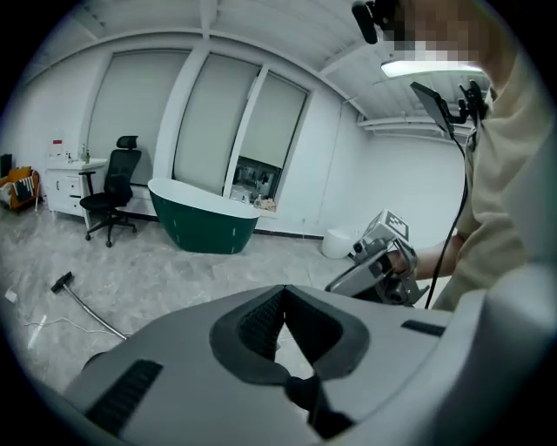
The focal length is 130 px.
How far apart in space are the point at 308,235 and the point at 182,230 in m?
2.207

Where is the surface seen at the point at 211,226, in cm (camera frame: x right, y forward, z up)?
(-70.4, 121.1, -2.7)

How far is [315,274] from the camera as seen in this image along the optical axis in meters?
1.674

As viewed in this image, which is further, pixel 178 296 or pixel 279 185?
pixel 279 185

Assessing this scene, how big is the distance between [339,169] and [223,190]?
2117 mm

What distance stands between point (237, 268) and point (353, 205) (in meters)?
2.438

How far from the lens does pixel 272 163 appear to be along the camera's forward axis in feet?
6.726

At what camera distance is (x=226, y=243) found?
4.598 feet

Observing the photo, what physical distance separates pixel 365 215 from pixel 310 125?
1.868 meters

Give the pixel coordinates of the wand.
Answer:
(82, 305)

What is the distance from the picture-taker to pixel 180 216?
1.045 metres

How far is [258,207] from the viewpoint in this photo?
6.921 feet

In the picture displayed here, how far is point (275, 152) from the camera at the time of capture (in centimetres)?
197.8

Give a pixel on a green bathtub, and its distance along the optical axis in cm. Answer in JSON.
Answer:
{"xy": [201, 214], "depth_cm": 111.3}

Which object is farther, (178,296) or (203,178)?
(203,178)

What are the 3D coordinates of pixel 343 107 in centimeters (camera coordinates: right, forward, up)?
(111.3, 181.2, 211.5)

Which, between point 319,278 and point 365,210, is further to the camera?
point 365,210

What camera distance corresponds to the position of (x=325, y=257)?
2.215m

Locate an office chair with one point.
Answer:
(114, 188)

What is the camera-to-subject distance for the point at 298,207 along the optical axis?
92.74 inches
